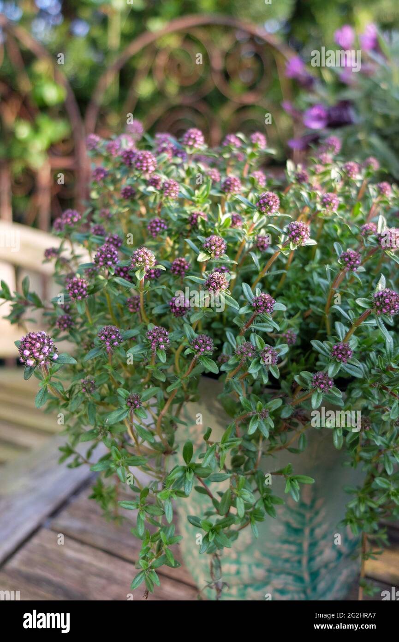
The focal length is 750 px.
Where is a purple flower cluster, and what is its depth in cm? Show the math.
Position in the image: (37, 349)
Edges: (18, 348), (57, 351)
Size in pixels = sqrt((57 - 18)^2 + (351 - 348)^2) = 39 px
Physical size: about 2.1 cm
Distance = focal length * physical size / size in pixels = 750 * 2.1 / 39 = 40.4 cm
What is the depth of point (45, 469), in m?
0.67
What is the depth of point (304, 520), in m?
0.48
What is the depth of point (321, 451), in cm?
47.0
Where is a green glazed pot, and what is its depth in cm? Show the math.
Position in the image: (285, 536)
Edges: (199, 383), (328, 598)
Size in pixels = sqrt((328 - 199)^2 + (598 - 383)^2) = 251 px
Physical size: about 16.5 cm
Distance = focal length * physical size / size in pixels = 750 * 16.5 / 251 = 49.3 cm
